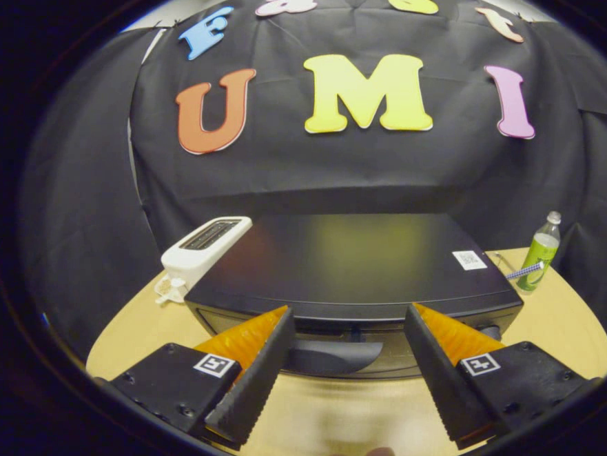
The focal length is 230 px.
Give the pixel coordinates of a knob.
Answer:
[490,332]

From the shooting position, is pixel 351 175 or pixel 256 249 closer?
pixel 256 249

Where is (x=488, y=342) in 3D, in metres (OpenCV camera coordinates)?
(0.084, 0.065, 0.066)

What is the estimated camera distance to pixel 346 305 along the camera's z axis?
6.36 inches

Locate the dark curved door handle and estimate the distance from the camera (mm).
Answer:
(331, 356), 130 mm

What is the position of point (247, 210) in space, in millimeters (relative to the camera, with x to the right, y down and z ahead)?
(-165, -58, 637)

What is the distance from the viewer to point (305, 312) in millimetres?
161

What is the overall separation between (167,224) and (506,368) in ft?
2.973

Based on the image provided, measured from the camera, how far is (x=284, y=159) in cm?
57.1

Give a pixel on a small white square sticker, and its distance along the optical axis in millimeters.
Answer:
(469, 259), 178 millimeters

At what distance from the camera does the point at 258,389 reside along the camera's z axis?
7.2 centimetres

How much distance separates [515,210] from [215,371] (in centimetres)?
80.2

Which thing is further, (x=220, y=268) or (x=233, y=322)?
(x=220, y=268)

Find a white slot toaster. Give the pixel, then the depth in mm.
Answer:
(205,248), 357 mm

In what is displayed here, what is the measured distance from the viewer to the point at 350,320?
148mm

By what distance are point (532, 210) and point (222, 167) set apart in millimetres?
995

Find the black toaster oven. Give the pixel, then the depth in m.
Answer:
[351,261], 0.215 m

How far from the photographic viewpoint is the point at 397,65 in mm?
419

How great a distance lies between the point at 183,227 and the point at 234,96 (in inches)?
20.18

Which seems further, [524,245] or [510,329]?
[524,245]

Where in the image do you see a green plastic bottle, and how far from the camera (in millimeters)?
(539,253), 225 millimeters

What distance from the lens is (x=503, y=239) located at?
50.9 centimetres

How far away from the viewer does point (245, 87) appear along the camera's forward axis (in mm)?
524
